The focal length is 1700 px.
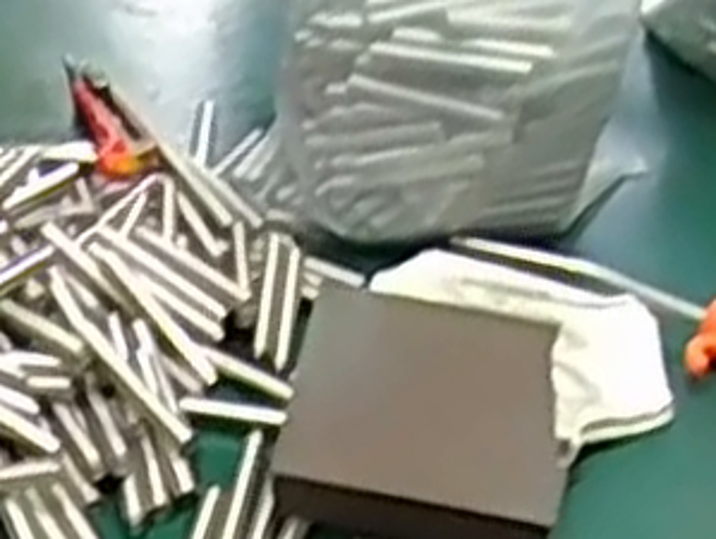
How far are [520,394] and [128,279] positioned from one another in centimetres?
15.7

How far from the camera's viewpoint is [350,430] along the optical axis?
1.602 ft

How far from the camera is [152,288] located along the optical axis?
588 mm

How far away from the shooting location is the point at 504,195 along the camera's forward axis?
0.632m

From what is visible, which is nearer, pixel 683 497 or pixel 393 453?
pixel 393 453

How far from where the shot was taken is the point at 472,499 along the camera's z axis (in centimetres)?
48.6

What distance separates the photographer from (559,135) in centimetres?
61.9

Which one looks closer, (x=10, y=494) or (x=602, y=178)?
(x=10, y=494)

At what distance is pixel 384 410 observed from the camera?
0.492 meters

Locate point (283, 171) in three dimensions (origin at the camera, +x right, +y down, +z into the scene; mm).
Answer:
(-29, -38, 659)

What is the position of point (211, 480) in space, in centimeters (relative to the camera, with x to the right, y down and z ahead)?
(-4.5, 6.5, 53.3)

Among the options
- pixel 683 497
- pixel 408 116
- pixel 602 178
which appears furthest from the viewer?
pixel 602 178

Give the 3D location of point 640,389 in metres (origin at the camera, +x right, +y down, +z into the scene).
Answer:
(0.096, 0.041, 0.579)

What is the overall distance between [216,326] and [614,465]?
0.468 feet

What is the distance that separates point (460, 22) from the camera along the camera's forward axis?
0.594 meters

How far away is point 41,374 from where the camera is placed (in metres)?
0.540

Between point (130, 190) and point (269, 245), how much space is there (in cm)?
5.7

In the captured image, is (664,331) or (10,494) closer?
(10,494)

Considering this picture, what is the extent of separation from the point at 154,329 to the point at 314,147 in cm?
10.5

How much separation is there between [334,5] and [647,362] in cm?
17.2

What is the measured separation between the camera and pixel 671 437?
0.575 metres

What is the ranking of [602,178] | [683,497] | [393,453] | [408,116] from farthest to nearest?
[602,178] > [408,116] > [683,497] > [393,453]

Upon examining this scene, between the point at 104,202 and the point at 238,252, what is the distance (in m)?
0.054
